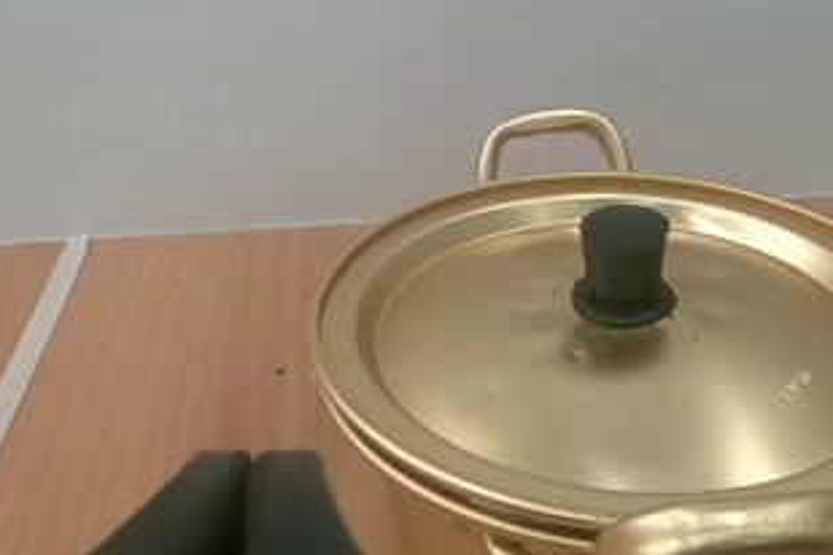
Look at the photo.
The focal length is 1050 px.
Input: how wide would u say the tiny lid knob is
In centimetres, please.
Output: 2.1 centimetres.
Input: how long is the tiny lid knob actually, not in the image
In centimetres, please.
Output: 3.3 centimetres.
